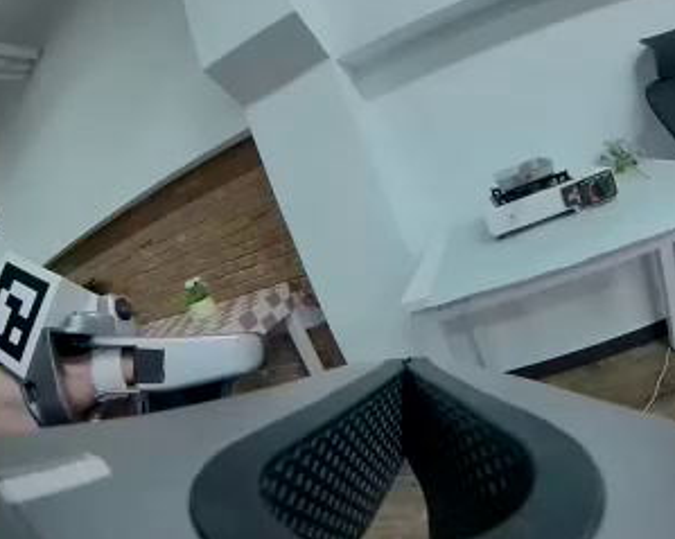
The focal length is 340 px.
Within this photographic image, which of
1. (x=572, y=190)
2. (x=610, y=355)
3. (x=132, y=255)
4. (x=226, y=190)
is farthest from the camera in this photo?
(x=132, y=255)

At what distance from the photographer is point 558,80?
885 mm

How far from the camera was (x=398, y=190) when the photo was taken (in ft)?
3.88

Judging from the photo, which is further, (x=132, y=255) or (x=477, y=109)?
(x=132, y=255)

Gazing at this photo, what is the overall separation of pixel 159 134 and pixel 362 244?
1.14m

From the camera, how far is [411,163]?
1.19 m

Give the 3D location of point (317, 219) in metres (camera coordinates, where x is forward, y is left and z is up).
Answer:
(1.223, 0.075, 0.175)

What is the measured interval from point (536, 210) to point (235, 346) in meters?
0.76

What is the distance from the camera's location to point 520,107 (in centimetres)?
97.3

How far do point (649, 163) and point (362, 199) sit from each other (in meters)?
0.94

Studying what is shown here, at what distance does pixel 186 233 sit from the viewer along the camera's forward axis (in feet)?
5.85

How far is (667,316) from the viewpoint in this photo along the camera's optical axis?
0.92 meters

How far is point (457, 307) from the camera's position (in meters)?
0.61

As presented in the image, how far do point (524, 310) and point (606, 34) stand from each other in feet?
3.51

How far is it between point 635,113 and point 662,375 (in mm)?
944

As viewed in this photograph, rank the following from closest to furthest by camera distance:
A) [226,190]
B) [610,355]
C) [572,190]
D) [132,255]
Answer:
[572,190]
[610,355]
[226,190]
[132,255]

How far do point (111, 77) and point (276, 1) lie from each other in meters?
1.26

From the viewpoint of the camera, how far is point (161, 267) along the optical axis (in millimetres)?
1950

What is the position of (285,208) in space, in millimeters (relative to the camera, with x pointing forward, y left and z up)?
(1262, 195, 221)

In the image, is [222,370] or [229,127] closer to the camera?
[222,370]

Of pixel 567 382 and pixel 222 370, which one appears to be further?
pixel 567 382

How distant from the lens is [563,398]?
0.08m

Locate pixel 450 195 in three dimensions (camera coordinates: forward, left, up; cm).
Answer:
(117.7, -41.0, 26.7)
